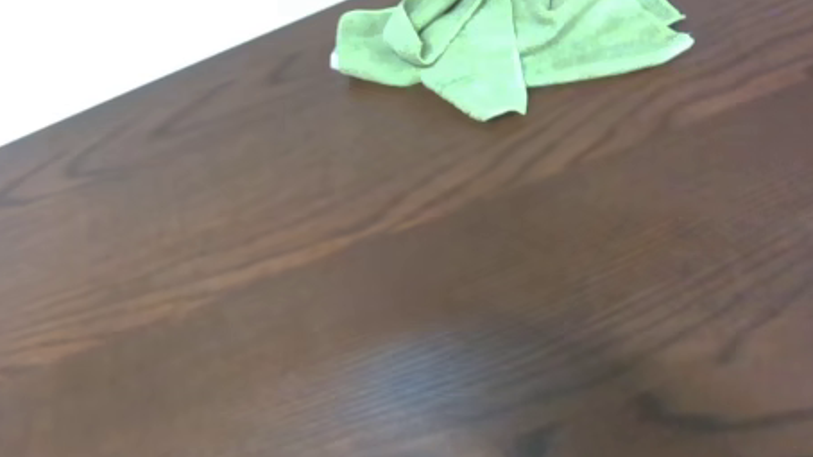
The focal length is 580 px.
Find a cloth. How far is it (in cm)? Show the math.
Location: (484, 42)
Edge pixels: (335, 53), (681, 53)
Size in pixels = 681 - 335 = 346 px
Physical size ~ 29.0 cm
Distance from the camera = focal length * physical size / size in pixels = 580 * 29.0 / 346 = 48.6 cm
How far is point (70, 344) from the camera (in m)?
0.482
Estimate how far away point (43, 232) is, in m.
0.578
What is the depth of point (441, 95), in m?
0.516
